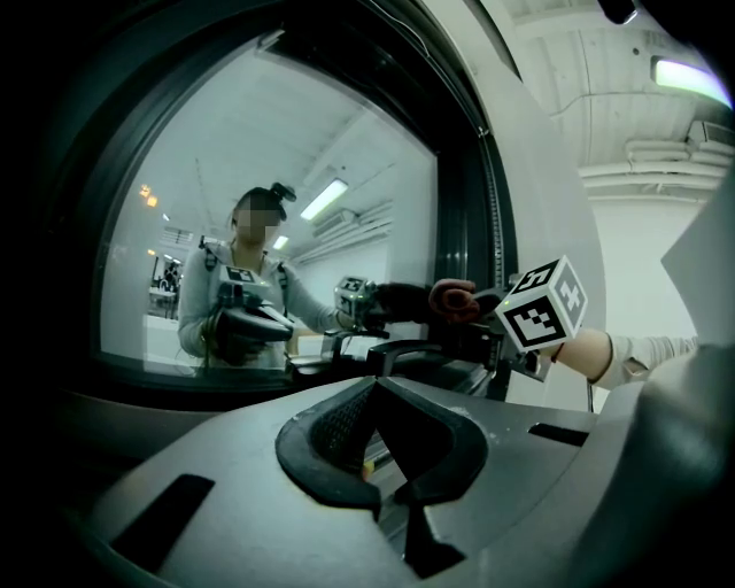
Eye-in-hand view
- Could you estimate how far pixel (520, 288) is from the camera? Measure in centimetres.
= 15.8
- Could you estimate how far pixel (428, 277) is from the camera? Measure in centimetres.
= 51.8
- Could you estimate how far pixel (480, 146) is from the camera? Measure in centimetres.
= 40.7
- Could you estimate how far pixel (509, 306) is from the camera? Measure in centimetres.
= 15.3
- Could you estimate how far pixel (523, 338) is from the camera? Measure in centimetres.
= 14.9
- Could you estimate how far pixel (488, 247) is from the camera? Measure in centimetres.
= 38.6
